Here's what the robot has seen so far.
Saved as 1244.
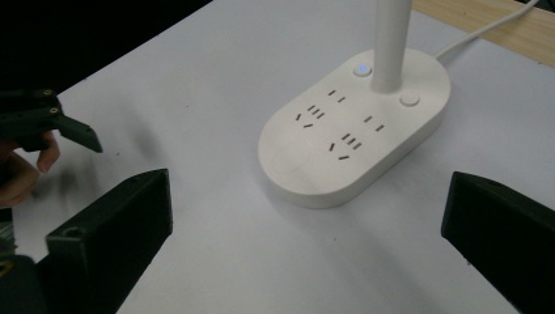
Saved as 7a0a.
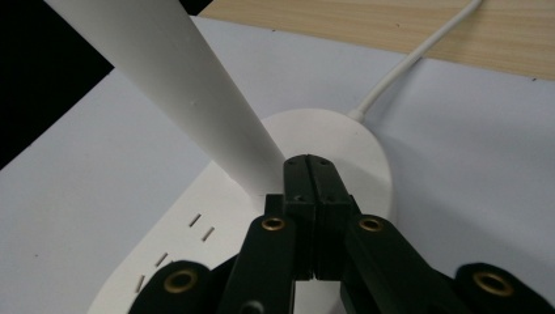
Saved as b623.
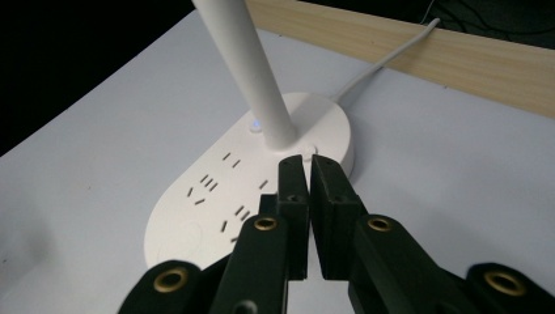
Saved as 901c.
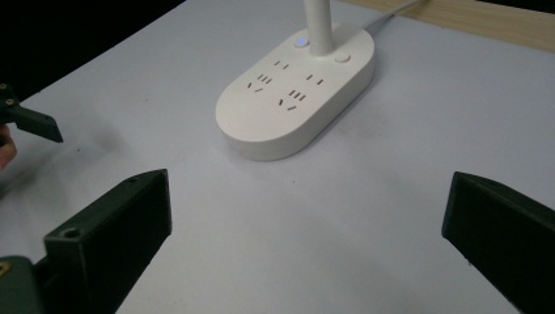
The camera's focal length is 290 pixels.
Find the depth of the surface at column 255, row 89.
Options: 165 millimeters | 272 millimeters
272 millimeters
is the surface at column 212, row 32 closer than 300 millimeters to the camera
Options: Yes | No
No
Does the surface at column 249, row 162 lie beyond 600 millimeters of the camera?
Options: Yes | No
No
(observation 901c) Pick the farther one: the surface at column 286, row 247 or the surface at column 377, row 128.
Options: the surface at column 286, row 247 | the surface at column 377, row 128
the surface at column 377, row 128
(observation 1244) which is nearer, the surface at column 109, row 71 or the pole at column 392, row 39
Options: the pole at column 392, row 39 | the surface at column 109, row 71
the pole at column 392, row 39
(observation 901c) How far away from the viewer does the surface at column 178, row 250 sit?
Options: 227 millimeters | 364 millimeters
227 millimeters
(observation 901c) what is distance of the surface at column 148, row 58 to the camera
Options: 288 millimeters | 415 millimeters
415 millimeters
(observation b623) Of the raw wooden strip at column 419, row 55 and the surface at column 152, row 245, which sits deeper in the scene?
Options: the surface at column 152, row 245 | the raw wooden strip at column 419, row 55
the raw wooden strip at column 419, row 55
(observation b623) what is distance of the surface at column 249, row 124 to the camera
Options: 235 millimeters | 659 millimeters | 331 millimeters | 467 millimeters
235 millimeters
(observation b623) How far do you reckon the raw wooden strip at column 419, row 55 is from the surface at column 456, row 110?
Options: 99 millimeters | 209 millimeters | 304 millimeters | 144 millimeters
99 millimeters
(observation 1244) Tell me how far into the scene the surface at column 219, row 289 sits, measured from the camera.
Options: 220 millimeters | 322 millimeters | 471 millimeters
220 millimeters
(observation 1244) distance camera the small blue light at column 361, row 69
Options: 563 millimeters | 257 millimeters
257 millimeters
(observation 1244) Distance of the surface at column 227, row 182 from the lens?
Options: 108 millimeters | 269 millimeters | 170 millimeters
269 millimeters
